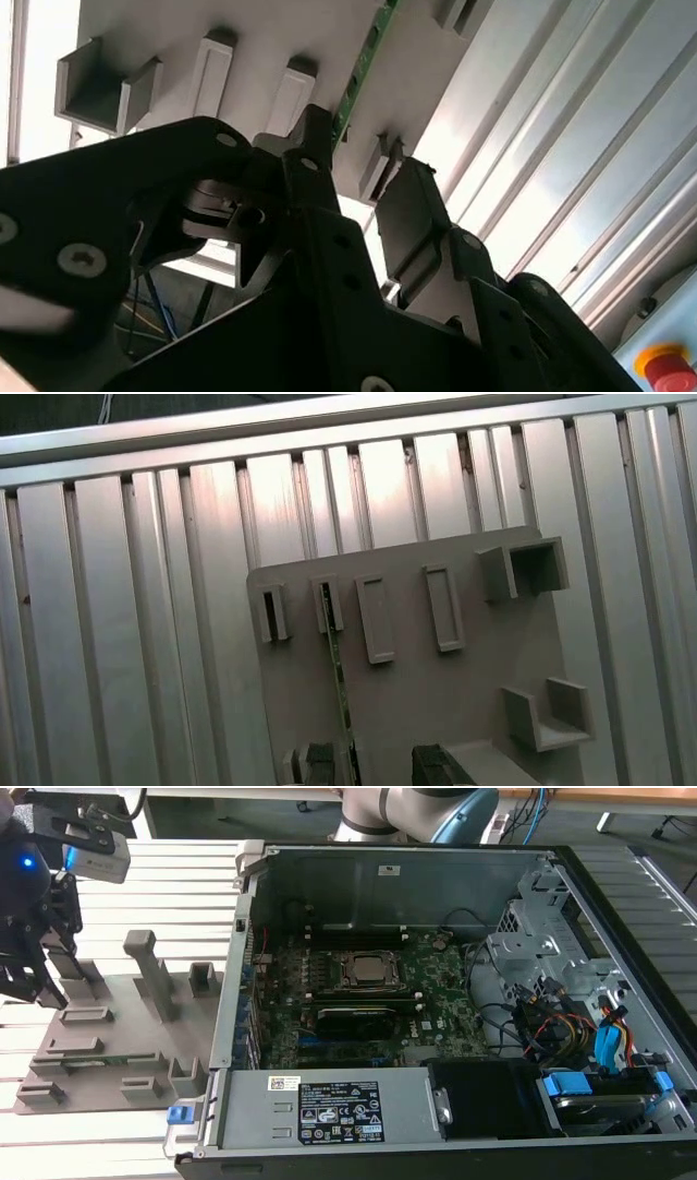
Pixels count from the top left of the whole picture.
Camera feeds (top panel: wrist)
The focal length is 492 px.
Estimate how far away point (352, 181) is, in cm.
31.4
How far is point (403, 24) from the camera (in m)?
0.263
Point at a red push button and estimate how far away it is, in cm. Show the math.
Position in the image: (664, 370)
Edges: (645, 379), (687, 362)
Span in pixels = √((687 − 645)² + (379 − 362)²) = 45 px
True span ≈ 2.9 cm
Distance = focal length × true span ÷ span in pixels = 492 × 2.9 ÷ 45 = 31.7 cm
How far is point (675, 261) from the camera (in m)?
0.343
